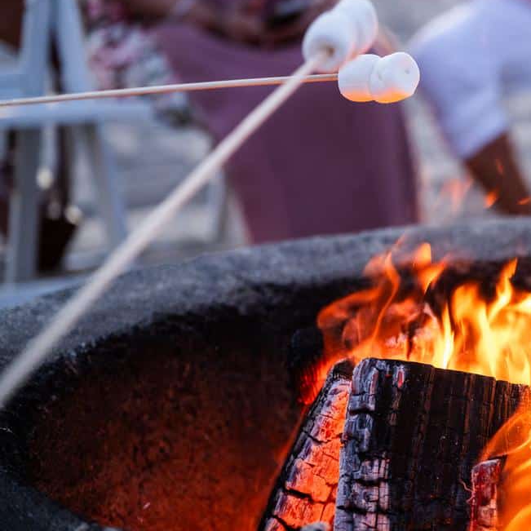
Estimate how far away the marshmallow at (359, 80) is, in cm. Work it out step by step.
Endpoints: (360, 55), (359, 102)
Real size ≈ 4.4 cm
Size in the image = √((360 − 359)² + (102 − 55)²) = 47 px
Focal length ≈ 2320 px
Distance = focal length × real size / size in the image = 2320 × 4.4 / 47 = 217.2 cm
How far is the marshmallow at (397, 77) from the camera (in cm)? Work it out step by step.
Endpoints: (394, 52), (394, 103)
Real size ≈ 4.7 cm
Size in the image = 103 − 52 = 51 px
Distance = focal length × real size / size in the image = 2320 × 4.7 / 51 = 213.8 cm
